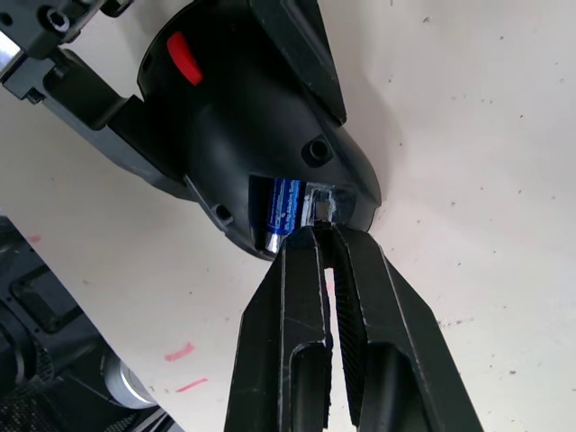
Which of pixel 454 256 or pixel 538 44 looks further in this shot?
pixel 454 256

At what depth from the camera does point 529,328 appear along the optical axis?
0.472 ft

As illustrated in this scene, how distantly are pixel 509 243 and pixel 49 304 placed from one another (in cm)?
37.0

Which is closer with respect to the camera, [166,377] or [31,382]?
[166,377]

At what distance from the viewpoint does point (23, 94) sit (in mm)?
106

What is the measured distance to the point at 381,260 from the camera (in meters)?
0.075

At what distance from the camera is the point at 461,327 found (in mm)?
151

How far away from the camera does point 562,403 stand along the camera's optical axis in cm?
15.3

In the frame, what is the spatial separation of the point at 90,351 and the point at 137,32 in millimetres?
319

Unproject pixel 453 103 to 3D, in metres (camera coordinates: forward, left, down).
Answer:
(0.123, -0.060, -0.039)

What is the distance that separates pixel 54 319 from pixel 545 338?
1.231 ft

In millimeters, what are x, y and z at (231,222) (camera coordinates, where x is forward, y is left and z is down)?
(129, 20, 3)

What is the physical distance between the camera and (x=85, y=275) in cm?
19.2

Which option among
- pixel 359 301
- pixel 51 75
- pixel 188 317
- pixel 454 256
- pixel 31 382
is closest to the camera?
pixel 359 301

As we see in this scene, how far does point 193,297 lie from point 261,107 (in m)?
0.111

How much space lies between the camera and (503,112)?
12.0cm

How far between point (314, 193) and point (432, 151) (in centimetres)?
4.9

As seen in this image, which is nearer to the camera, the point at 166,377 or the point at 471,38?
the point at 471,38

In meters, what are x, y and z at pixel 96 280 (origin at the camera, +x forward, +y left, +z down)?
(0.191, 0.104, 0.037)

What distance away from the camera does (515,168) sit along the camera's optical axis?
126mm

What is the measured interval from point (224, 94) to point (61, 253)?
0.142 m

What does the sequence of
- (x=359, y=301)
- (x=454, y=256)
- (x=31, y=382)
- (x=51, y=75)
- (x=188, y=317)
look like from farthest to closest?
1. (x=31, y=382)
2. (x=188, y=317)
3. (x=454, y=256)
4. (x=51, y=75)
5. (x=359, y=301)

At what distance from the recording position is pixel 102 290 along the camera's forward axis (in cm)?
19.2
